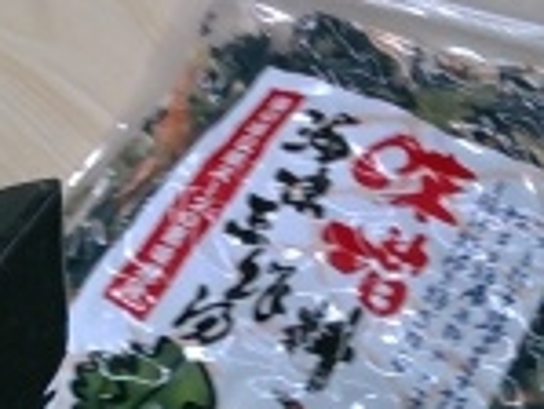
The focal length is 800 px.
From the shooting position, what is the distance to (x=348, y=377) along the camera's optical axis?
184 mm

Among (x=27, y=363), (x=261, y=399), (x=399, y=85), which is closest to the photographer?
(x=27, y=363)

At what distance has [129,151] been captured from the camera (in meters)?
0.240

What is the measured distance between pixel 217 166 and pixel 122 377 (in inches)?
2.44

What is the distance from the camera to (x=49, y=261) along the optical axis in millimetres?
92

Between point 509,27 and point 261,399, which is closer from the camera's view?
point 261,399

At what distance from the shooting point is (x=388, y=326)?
188 millimetres

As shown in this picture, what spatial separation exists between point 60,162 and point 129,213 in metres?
0.042

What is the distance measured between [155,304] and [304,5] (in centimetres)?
11.6

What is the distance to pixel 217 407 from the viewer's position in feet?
0.605

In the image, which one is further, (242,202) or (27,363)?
(242,202)

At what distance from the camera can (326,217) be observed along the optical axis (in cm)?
20.5

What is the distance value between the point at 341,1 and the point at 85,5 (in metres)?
0.091

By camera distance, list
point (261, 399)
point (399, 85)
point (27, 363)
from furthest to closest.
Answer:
point (399, 85) → point (261, 399) → point (27, 363)

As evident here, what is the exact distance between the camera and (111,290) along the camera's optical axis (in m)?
0.204

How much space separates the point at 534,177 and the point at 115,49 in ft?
0.466

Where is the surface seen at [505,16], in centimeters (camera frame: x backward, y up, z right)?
(-24.7, 5.9, 7.3)

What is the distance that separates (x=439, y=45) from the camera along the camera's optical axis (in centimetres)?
24.0

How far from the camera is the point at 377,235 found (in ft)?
0.656

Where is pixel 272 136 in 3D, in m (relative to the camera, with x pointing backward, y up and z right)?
(-0.221, 0.019, 0.000)

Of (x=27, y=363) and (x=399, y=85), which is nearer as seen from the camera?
(x=27, y=363)

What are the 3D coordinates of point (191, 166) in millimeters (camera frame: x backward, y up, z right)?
(-221, 11, -22)

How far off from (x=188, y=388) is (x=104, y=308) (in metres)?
0.032
